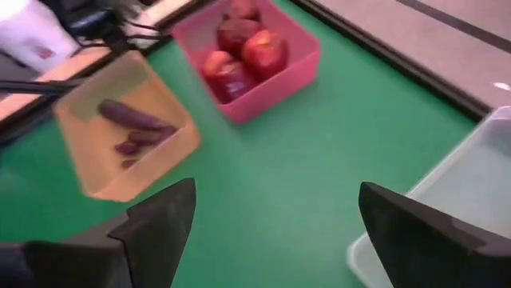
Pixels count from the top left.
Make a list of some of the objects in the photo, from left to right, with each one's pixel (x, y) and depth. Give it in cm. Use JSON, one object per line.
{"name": "clear plastic bin", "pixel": [90, 138], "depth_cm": 49.8}
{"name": "purple eggplant", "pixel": [116, 111], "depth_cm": 47.6}
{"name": "purple eggplant", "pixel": [127, 148], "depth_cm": 45.6}
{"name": "pink plastic bin", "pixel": [196, 34], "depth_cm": 53.8}
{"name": "red apple", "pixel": [229, 80], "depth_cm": 38.9}
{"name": "red apple", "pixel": [231, 34], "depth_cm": 45.0}
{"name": "red apple", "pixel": [266, 53], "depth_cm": 39.8}
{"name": "clear plastic bin", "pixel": [472, 185], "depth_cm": 31.3}

